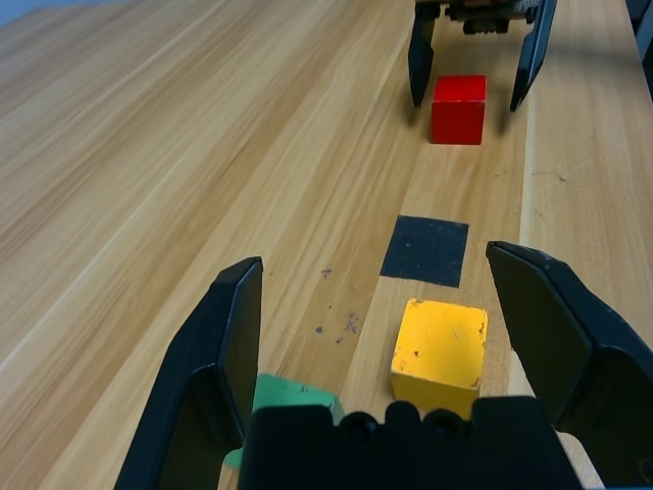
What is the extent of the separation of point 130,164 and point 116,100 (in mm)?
138

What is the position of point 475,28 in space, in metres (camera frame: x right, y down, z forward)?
(0.117, -0.173, 0.315)

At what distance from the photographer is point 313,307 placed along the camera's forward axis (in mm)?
253

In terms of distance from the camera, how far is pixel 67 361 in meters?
0.253

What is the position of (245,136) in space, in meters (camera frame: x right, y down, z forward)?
(-0.079, -0.108, 0.390)

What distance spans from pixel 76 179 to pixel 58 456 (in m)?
0.265

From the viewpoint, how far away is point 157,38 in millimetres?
573

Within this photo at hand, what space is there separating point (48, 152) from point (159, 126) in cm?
12.0

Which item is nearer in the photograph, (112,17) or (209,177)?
(209,177)

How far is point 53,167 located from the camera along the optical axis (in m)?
0.401

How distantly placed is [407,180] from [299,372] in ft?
0.566

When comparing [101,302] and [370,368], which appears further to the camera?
[101,302]

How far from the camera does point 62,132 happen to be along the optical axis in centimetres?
44.3

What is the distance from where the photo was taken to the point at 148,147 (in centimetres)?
40.1

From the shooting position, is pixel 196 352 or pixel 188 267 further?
pixel 188 267

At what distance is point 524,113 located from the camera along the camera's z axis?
1.127 ft

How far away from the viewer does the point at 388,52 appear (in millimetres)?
448

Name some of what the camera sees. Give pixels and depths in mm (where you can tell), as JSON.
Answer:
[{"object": "yellow block", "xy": [439, 350], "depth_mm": 179}, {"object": "green block", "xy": [291, 399]}]
